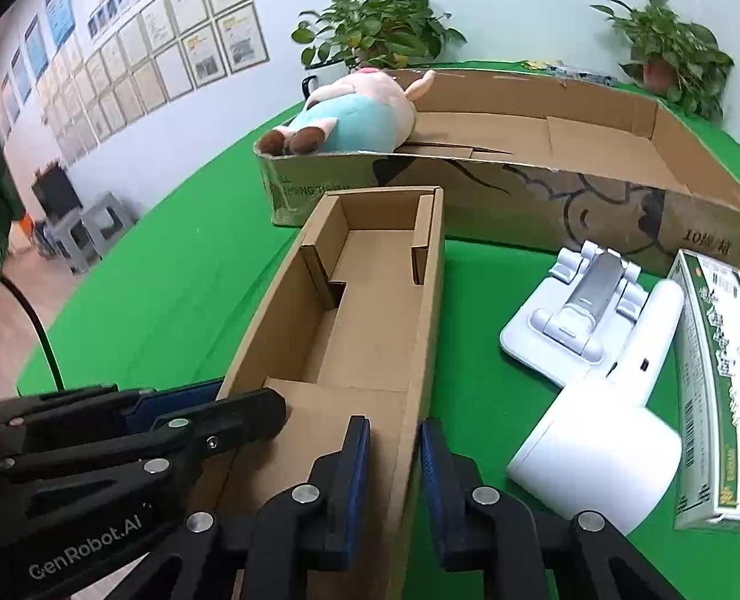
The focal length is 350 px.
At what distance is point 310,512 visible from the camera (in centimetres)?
6.7

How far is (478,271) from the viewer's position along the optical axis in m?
0.22

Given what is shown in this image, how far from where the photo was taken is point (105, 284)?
336mm

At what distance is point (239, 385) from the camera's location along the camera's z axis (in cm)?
13.4

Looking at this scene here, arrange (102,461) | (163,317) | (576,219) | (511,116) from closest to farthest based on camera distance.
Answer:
(102,461)
(576,219)
(163,317)
(511,116)

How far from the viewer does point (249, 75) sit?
1.30 m

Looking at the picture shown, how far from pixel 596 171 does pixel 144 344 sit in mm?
445

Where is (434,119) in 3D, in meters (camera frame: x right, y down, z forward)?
(0.086, -0.258, 0.446)

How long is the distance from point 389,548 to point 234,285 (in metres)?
0.23

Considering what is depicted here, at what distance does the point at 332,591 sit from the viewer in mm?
86

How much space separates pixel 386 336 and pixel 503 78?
0.44 metres

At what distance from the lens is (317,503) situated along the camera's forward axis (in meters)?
0.07

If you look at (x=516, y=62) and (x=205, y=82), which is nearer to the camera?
(x=516, y=62)

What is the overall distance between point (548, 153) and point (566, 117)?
0.15 m

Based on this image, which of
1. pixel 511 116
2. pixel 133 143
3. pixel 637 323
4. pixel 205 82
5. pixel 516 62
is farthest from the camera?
pixel 133 143

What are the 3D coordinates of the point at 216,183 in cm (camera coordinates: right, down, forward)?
(-22.0, -17.1, 45.3)

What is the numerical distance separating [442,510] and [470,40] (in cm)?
133.8

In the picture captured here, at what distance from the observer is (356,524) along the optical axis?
6.8cm

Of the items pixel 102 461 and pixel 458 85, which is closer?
pixel 102 461

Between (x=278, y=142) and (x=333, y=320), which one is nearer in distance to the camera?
(x=333, y=320)

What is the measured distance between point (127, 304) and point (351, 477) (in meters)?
0.32

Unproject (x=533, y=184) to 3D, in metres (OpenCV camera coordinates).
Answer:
(0.094, -0.070, 0.183)

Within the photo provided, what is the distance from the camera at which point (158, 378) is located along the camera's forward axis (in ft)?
0.69
